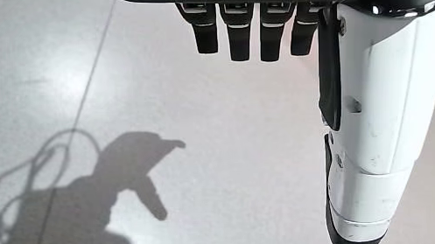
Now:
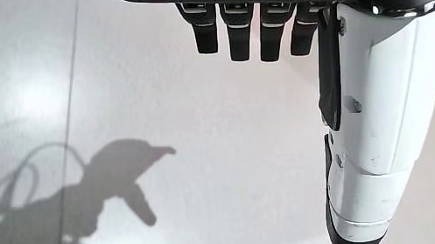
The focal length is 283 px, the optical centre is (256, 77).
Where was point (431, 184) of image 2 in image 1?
out of view
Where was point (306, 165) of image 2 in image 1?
[316, 186]
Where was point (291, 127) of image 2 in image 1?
[306, 142]
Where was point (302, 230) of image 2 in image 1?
out of view
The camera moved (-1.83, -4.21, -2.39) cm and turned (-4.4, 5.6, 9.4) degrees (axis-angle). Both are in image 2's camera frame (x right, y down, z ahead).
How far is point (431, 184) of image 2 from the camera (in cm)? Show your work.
Same point in image 1: out of view, so can't triangulate
Estimated depth ≈ 89.2 cm
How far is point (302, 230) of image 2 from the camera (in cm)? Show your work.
Same point in image 1: out of view, so can't triangulate
Estimated depth ≈ 63.8 cm
